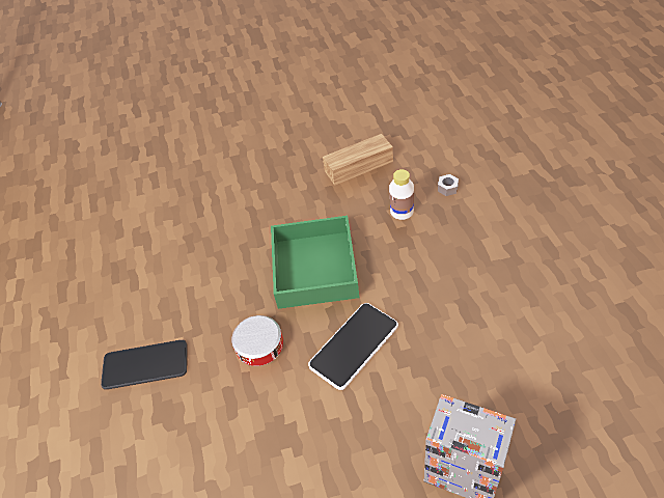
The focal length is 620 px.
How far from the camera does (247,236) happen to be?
49.14 inches

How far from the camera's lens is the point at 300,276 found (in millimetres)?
1166

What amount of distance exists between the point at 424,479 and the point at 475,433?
0.162 m

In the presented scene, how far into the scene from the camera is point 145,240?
1.268 metres

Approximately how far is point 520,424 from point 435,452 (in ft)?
0.683

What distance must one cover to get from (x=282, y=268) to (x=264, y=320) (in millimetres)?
141

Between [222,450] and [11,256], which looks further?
[11,256]

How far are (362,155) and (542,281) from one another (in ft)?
1.470

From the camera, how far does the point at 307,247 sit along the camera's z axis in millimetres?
1210

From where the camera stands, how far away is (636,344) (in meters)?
1.014

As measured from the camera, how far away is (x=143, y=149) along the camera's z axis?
4.760 feet

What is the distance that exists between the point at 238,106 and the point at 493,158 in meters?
0.628

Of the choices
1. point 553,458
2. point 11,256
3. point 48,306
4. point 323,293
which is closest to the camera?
point 553,458

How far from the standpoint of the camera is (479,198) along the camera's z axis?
1251 millimetres

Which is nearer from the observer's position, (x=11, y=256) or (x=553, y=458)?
(x=553, y=458)

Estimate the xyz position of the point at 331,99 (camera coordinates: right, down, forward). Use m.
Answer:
(-0.001, -0.364, 1.503)

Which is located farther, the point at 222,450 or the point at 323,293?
the point at 323,293

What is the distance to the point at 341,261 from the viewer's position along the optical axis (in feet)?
3.867

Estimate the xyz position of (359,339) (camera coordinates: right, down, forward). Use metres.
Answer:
(0.047, 0.156, 1.061)

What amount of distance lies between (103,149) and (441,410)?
1048 millimetres

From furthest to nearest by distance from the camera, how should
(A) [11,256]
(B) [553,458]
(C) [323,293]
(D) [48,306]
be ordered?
(A) [11,256] > (D) [48,306] > (C) [323,293] > (B) [553,458]

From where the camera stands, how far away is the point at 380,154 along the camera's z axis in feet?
4.298

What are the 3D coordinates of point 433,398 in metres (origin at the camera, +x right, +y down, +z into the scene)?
(0.161, 0.239, 0.989)
